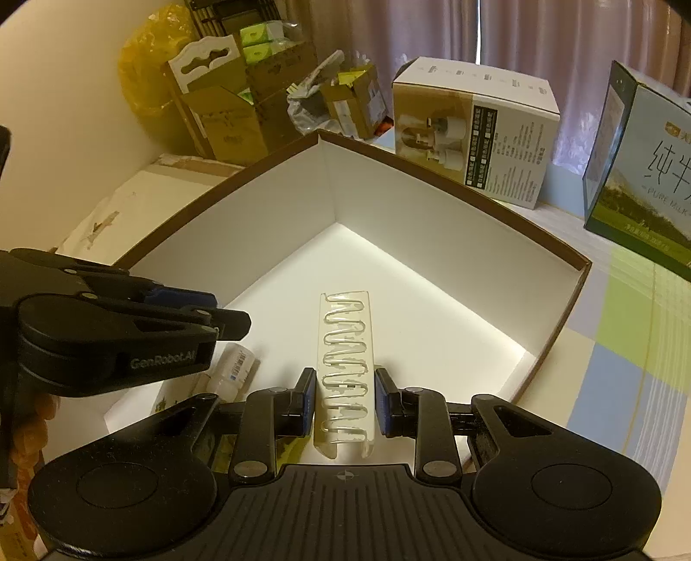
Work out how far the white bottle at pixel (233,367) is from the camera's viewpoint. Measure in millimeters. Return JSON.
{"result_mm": 242}

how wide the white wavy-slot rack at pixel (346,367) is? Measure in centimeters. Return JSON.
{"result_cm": 2.3}

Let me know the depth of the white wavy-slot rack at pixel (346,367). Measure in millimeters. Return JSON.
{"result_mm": 131}

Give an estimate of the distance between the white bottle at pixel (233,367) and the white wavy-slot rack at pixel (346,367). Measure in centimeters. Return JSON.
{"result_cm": 14.4}

